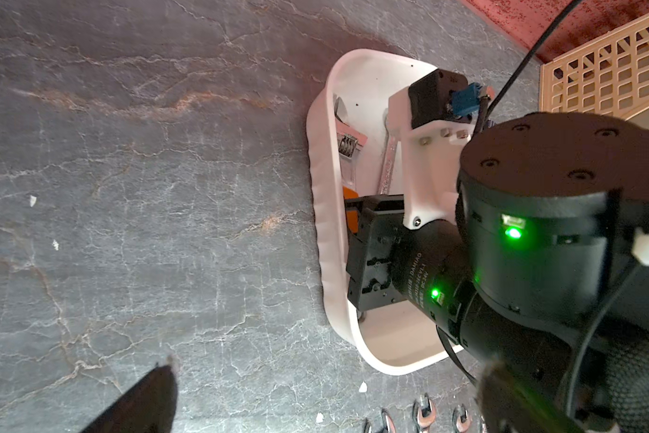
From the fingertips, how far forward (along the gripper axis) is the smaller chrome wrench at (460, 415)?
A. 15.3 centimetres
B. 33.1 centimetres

A. 15.3 centimetres

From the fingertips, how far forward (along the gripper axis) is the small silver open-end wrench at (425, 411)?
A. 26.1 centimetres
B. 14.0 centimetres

B. 14.0 centimetres

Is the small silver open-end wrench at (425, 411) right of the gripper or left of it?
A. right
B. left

A. right

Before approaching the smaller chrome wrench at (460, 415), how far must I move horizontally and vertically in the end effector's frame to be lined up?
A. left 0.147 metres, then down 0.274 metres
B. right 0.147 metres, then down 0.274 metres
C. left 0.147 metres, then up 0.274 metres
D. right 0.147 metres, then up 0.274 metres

B. right 0.147 metres, then down 0.274 metres

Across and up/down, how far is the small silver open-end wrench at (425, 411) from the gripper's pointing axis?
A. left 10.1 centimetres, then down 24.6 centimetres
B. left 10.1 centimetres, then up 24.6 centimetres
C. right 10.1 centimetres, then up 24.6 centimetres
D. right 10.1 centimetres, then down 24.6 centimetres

D. right 10.1 centimetres, then down 24.6 centimetres

